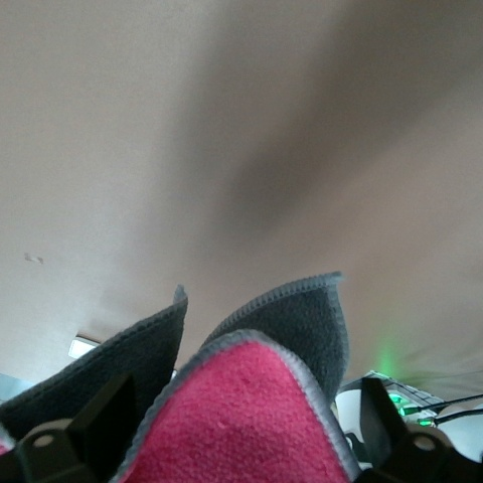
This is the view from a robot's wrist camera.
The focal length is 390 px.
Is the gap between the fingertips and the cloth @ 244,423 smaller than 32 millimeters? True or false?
True.
